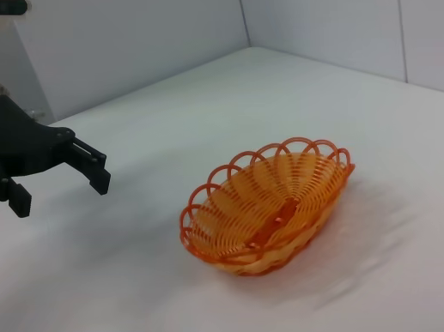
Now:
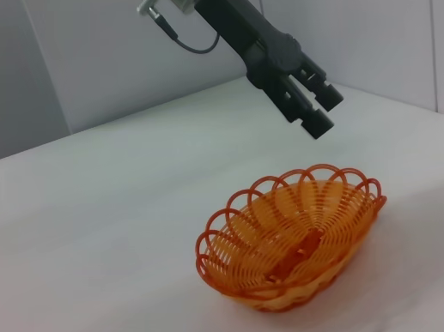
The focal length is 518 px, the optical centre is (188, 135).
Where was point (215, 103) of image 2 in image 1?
[197, 84]
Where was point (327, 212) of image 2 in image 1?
[302, 182]
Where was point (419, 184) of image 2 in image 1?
[388, 151]
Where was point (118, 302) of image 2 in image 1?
[110, 276]
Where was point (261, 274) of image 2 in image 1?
[242, 242]
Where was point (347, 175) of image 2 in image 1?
[319, 146]
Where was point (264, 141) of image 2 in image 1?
[243, 118]
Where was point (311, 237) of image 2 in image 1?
[287, 206]
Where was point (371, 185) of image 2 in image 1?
[341, 155]
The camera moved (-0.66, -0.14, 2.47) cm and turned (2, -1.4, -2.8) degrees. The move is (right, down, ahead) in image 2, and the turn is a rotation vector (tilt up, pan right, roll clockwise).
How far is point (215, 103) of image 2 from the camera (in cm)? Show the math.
Match in image 1: (197, 84)
Lens distortion: small
Without the rotation = (197, 84) rotated by (-2, 1.4, 2.8) degrees = (212, 103)
Shift in x = 212 − 215 = -3 px, too small to triangulate
Depth by eye ≈ 88.3 cm
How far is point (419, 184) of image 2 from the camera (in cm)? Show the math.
Match in image 1: (388, 151)
Lens distortion: small
Without the rotation = (388, 151) rotated by (-2, 1.4, 2.8) degrees = (402, 180)
Shift in x = 402 − 419 = -17 px
Pixels from centre = 402 − 188 = 214 px
Depth = (focal length × move right − pixels from centre × move ahead) ÷ shift = (518 × (-0.66) − 214 × 2.47) ÷ (-17) = (-341.88 − 528.58) ÷ (-17) = -870.46 ÷ (-17) = 51.2 cm
